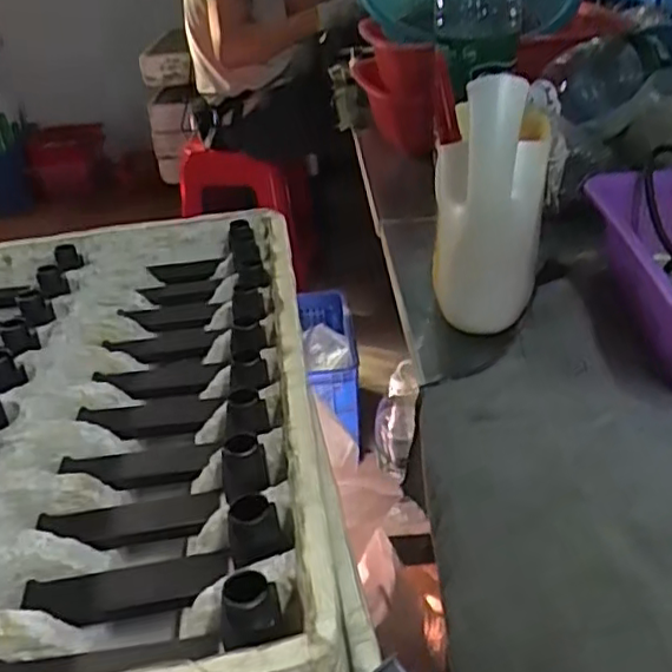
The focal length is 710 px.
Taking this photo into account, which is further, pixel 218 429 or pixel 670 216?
pixel 670 216

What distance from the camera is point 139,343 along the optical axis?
1.797 ft

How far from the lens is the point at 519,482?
44.4 centimetres

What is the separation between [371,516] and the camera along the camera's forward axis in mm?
883

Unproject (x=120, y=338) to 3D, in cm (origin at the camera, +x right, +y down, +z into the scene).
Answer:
(-16.4, 0.2, 54.5)

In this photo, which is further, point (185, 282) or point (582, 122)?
point (582, 122)

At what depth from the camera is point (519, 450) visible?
1.554 ft

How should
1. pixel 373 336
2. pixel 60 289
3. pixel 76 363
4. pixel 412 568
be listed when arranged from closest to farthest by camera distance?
pixel 76 363 < pixel 60 289 < pixel 412 568 < pixel 373 336

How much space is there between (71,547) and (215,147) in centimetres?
159.1

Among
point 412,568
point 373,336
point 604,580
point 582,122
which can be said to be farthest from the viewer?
point 373,336

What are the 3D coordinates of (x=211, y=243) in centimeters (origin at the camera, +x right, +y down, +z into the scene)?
(-11.6, -8.6, 66.8)

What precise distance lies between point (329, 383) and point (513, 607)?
98.9cm

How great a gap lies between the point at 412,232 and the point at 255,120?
110.9 cm

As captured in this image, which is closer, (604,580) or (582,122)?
(604,580)

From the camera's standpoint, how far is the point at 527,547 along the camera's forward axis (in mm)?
402

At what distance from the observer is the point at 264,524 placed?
336 millimetres

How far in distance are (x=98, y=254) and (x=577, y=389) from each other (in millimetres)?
433

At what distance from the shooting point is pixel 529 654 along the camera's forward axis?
1.159 ft

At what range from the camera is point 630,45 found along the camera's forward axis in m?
0.89

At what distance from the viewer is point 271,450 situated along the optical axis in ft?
1.29

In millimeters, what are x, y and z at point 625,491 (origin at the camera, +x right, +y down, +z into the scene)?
(178, 95, 440)

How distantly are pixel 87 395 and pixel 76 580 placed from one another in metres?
0.15

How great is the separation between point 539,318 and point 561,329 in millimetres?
25
